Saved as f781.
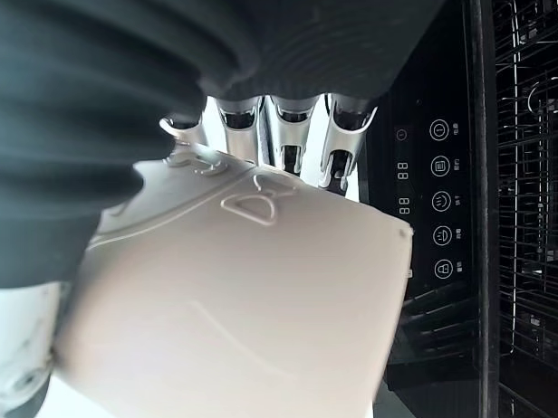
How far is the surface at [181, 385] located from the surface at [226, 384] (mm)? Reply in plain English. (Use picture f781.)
Measured in 3D, the distance from the surface at [181, 385] to the surface at [226, 384] is 11 millimetres.
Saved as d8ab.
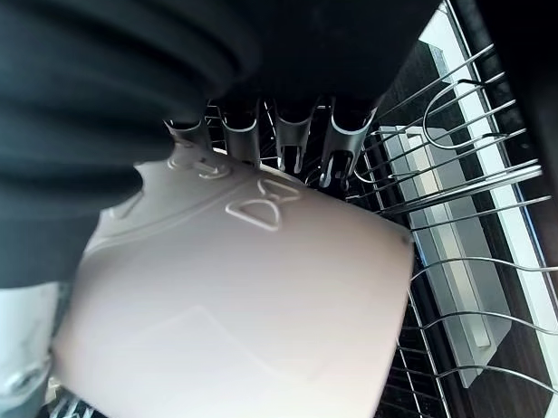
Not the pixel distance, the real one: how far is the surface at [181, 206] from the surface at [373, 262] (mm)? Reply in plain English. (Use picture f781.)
From the surface at [181, 206] to the surface at [373, 262] it is 62 millimetres.
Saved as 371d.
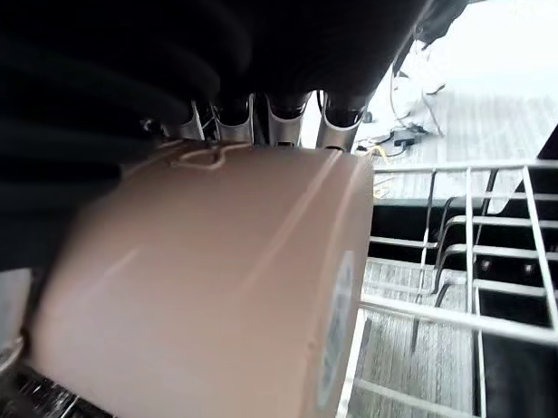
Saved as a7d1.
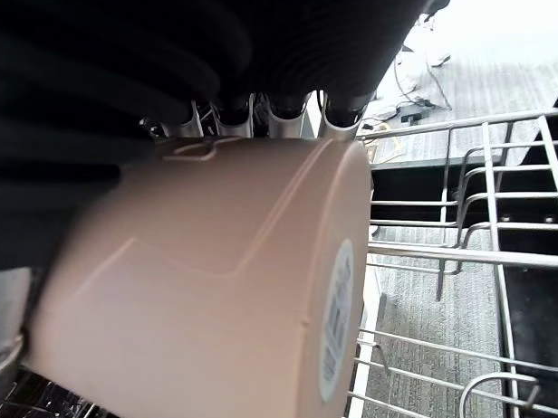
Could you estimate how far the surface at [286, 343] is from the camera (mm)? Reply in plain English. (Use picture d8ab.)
Looking through the camera, the surface at [286, 343] is about 68 millimetres away.
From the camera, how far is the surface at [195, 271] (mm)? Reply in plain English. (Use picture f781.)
Seen from the camera, the surface at [195, 271] lies at a depth of 78 millimetres.
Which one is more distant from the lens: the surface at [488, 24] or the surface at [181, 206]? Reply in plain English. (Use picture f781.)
As for the surface at [488, 24] and the surface at [181, 206], the farther away is the surface at [488, 24].
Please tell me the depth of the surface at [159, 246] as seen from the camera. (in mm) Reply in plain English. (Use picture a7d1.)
The distance from the camera to the surface at [159, 246] is 61 millimetres.
